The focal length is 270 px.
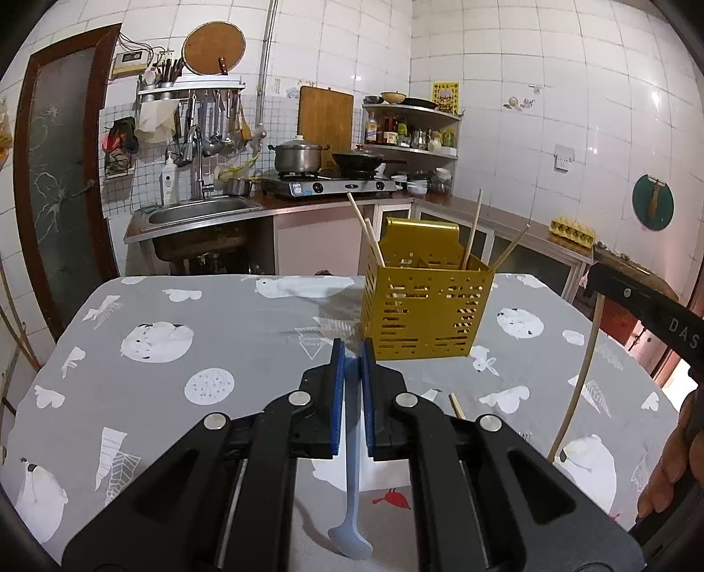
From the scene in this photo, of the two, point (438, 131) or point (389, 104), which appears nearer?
point (389, 104)

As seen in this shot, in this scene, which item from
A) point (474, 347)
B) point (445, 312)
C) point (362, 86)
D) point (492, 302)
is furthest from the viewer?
point (362, 86)

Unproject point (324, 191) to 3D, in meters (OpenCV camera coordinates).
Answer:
(-0.129, -0.426, 1.248)

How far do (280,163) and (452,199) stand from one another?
48.01 inches

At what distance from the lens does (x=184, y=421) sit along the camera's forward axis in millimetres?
214

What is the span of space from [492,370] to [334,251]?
3.855 feet

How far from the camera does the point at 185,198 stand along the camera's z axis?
1.236 metres

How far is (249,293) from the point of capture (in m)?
0.447

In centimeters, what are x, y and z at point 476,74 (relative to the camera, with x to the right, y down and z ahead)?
(94.4, -156.2, 145.3)

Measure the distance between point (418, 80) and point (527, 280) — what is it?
2137 mm

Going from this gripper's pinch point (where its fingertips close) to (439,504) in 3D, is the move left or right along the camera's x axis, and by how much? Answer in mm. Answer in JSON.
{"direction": "right", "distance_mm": 17}

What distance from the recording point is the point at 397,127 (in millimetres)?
1791

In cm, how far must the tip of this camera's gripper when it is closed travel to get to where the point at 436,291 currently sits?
20.1

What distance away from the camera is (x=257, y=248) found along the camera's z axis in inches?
49.24

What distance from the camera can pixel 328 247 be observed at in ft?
4.550

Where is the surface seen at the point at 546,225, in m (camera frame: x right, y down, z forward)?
(1.283, -0.359, 1.433)

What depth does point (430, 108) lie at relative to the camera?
164.5 cm

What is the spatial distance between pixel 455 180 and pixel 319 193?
48.88 inches

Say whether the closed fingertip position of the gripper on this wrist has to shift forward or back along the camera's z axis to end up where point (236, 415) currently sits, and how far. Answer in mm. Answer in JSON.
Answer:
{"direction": "forward", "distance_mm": 108}

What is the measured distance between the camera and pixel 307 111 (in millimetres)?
1484

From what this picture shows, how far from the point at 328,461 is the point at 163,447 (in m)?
0.164

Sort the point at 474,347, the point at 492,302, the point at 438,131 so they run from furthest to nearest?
1. the point at 438,131
2. the point at 492,302
3. the point at 474,347

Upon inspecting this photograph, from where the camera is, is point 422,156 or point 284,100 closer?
point 284,100

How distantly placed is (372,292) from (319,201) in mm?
995

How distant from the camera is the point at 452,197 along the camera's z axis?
1856 mm

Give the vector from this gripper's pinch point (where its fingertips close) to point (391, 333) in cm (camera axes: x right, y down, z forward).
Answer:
(4.8, 3.0, 19.6)

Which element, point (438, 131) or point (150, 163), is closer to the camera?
point (150, 163)
